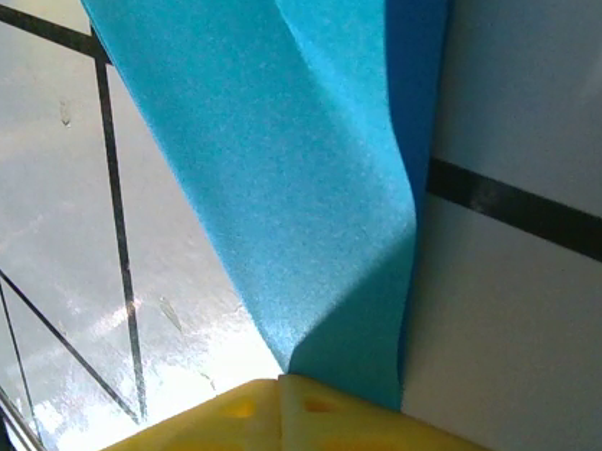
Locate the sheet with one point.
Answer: (268, 107)
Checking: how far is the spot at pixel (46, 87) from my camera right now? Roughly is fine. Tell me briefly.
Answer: The spot at pixel (46, 87) appears at a camera distance of 120 millimetres.
